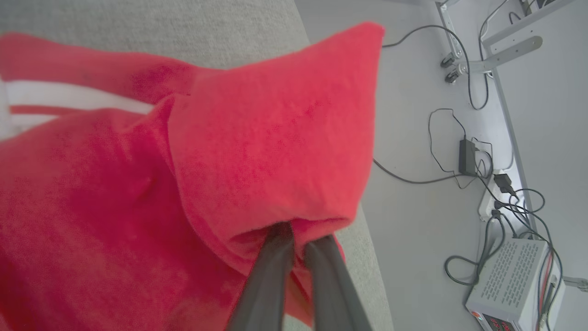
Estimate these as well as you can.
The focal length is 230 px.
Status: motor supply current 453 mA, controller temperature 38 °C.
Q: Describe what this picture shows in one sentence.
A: A gripper holds a fold of red fabric with a white stripe above a grey surface, with cables, a power adapter and a pale perforated box on the floor to the right.
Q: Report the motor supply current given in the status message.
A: The motor supply current is 453 mA.
Q: I'm wondering how far the floor located at (422, 114) is from pixel (522, 173). Reply in plain English.
A: Straight-line distance, pixel (522, 173) to the floor located at (422, 114): 299 mm.
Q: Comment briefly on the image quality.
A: Evenly lit, slightly soft and hazy.
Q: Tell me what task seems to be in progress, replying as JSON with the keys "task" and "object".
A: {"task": "gripping or handling cloth, possibly to fold it", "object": "red fabric with a white stripe"}
Q: I'm checking: the floor located at (422, 114) further than 170 mm from the camera? (yes/no)
A: yes
